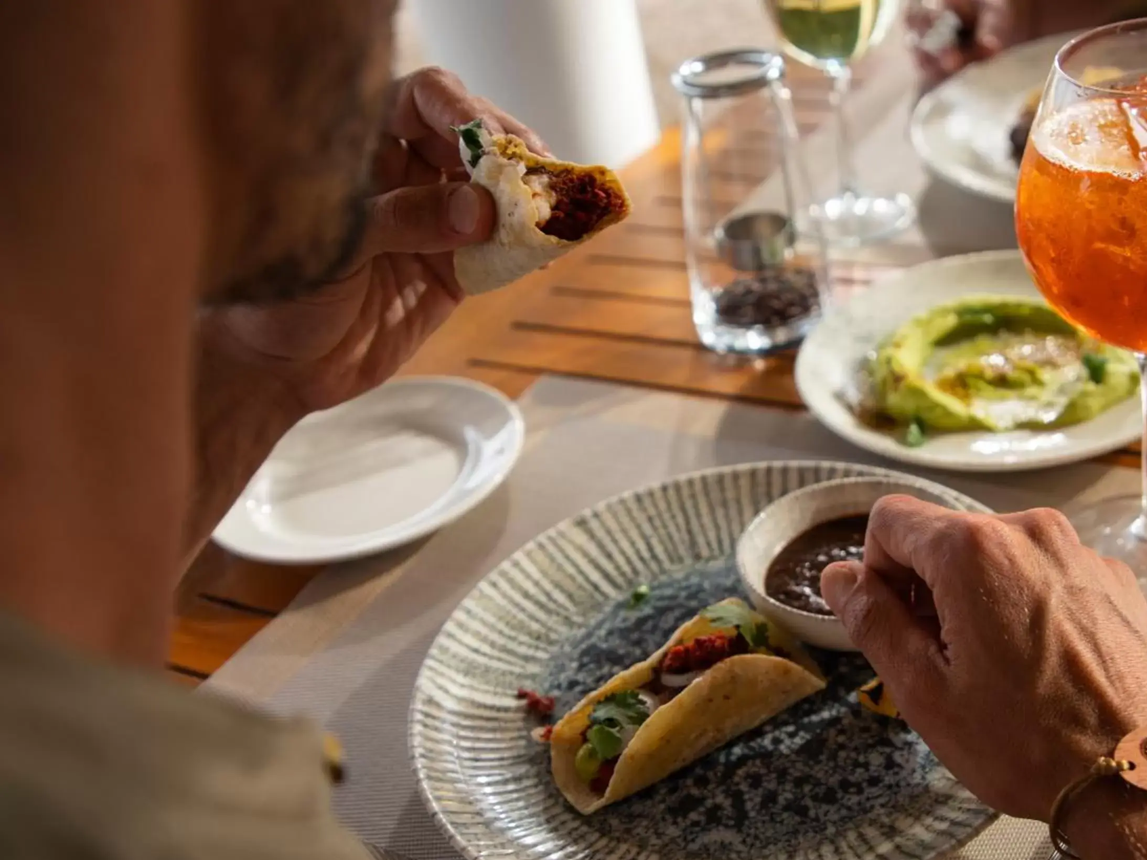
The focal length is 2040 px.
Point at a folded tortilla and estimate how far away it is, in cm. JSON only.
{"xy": [685, 711], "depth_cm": 72.6}
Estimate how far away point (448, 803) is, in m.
0.72
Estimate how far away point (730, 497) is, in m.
0.85
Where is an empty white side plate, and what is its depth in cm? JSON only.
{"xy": [376, 472], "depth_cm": 93.2}
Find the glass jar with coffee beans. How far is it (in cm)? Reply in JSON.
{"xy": [748, 206], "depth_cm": 112.8}
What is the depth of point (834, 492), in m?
0.82
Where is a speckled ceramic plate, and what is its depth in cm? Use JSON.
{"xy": [711, 812], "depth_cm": 71.6}
